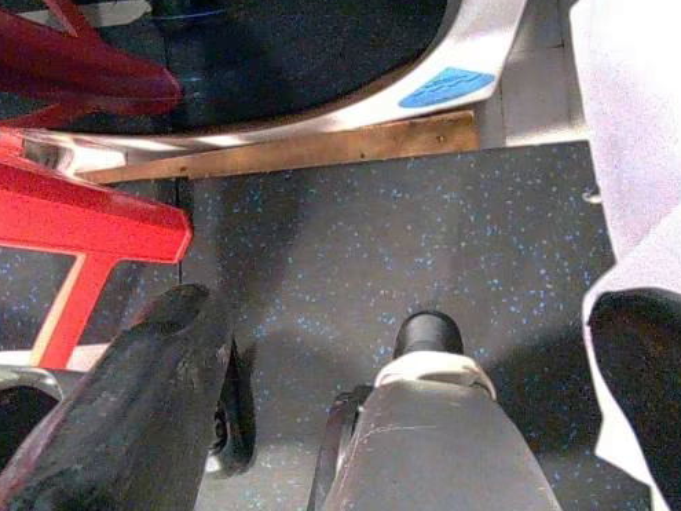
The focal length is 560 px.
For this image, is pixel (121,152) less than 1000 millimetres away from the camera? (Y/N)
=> Y.
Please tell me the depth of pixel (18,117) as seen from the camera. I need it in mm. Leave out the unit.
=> 584
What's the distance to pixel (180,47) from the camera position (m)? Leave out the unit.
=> 0.61
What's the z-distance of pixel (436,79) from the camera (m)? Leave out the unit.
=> 0.56
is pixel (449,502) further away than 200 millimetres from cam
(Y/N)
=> N.
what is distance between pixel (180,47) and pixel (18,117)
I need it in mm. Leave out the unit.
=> 190
